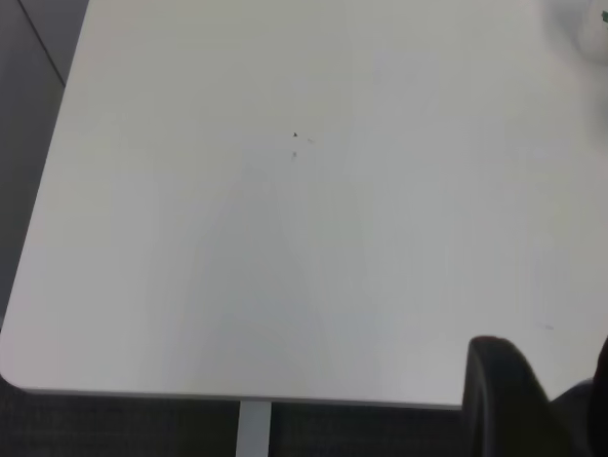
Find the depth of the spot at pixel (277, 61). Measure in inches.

Roughly 23.5 in

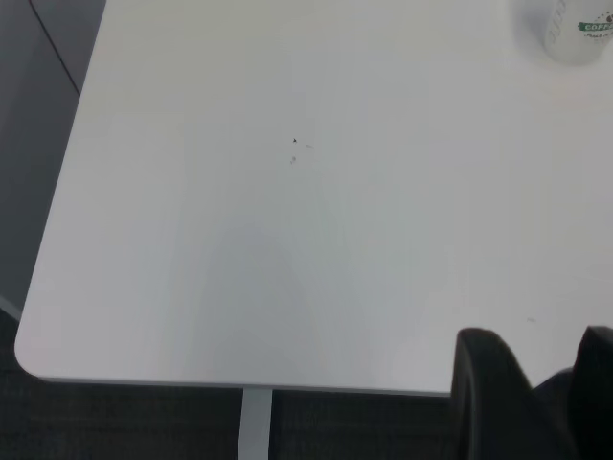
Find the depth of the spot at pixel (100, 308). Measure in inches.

Roughly 19.2 in

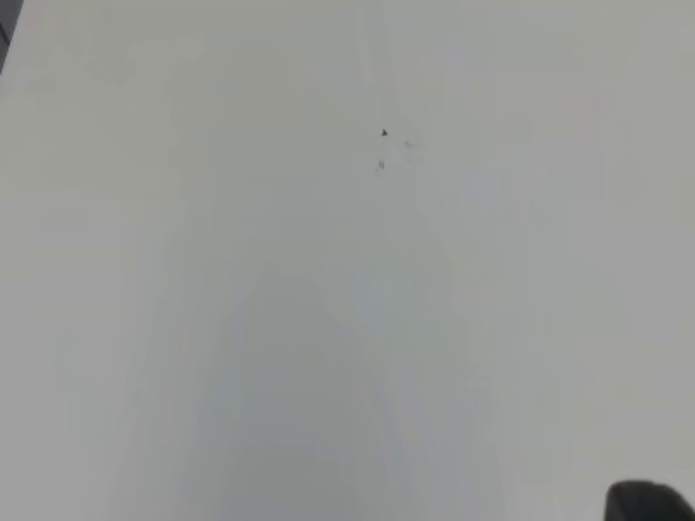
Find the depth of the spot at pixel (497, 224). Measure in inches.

Roughly 21.0 in

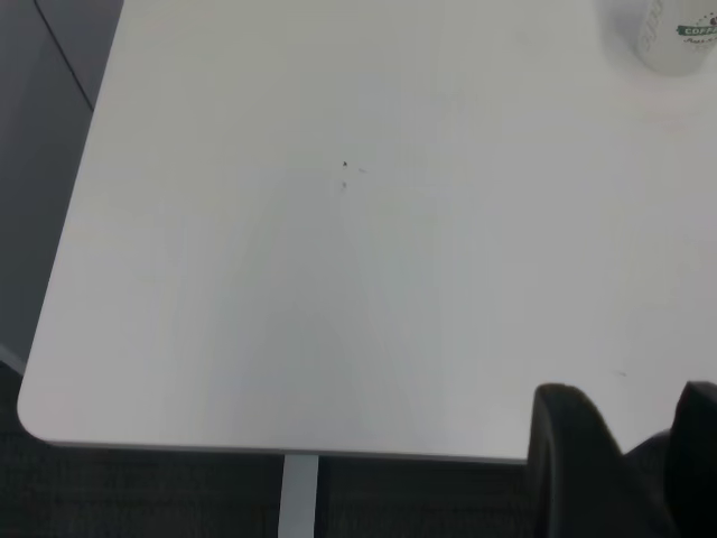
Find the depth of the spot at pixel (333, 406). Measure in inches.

Roughly 18.5 in

